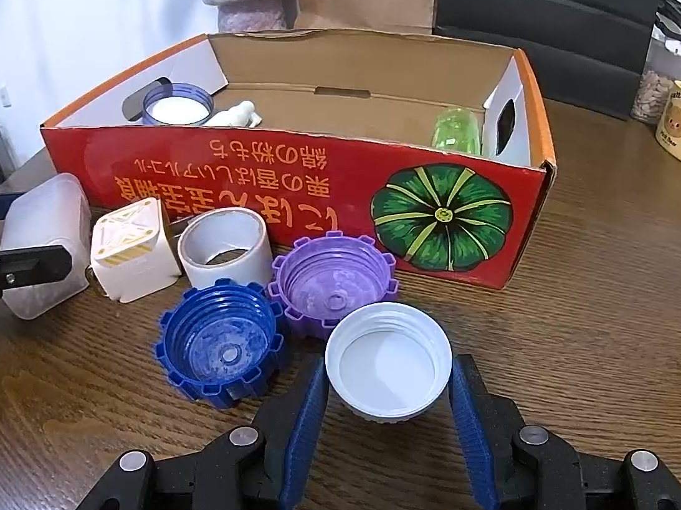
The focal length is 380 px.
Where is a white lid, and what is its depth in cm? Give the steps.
Position in the image: (389, 371)
Endpoints: (345, 317), (432, 404)
Size in the image = √((432 − 345)² + (404 − 317)²) = 123 px
Real size ≈ 3.9 cm
Depth = focal length × real size / size in the image = 380 × 3.9 / 123 = 12.0 cm
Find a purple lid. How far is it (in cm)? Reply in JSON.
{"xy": [333, 284], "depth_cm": 16.2}
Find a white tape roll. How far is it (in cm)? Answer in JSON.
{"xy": [223, 243], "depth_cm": 18.5}
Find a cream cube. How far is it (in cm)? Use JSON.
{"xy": [130, 246], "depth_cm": 14.8}
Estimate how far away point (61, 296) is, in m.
0.16
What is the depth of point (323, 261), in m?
0.17
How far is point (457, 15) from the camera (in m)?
0.36
